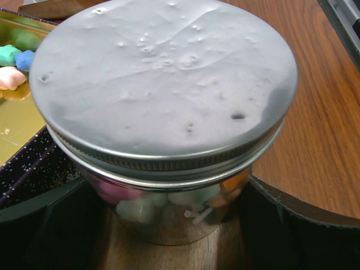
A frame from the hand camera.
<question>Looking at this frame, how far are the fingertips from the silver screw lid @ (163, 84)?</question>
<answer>I estimate 3.7 in.</answer>
